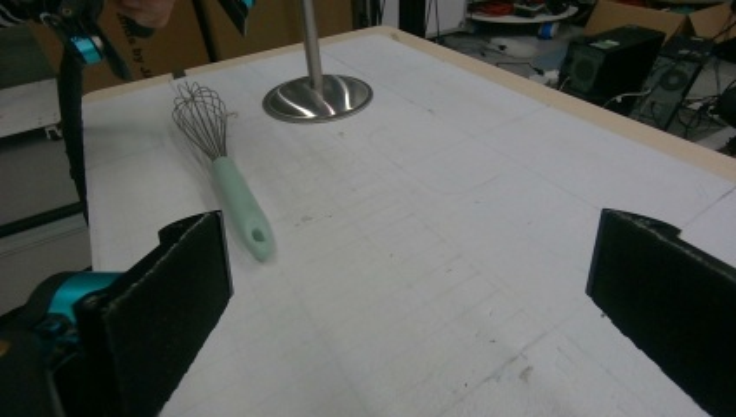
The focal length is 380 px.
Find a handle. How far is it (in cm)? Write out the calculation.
Location: (249, 219)
Endpoints: (231, 215), (256, 200)
Size in the image = √((256 - 231)² + (215 - 200)²) = 29 px
Actual size ≈ 2.4 cm
Distance from the camera = focal length · actual size / size in the image = 380 · 2.4 / 29 = 31.4 cm
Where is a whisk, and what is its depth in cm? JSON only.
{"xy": [200, 110], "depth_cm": 49.7}
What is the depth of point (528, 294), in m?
0.254
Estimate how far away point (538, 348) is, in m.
0.225
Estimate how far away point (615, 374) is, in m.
0.210
